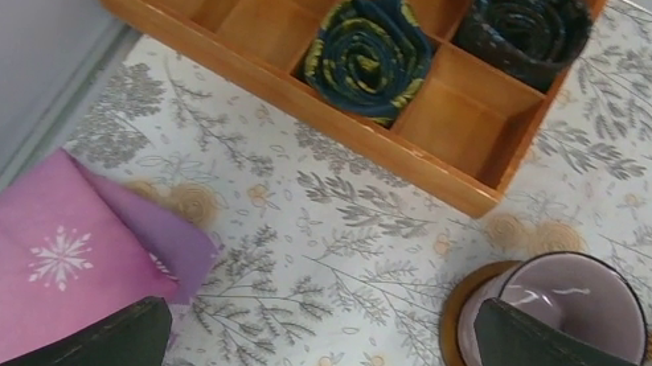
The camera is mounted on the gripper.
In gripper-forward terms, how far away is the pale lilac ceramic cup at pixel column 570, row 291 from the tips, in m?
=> about 0.112 m
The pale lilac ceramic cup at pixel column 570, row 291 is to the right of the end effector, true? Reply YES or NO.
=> YES
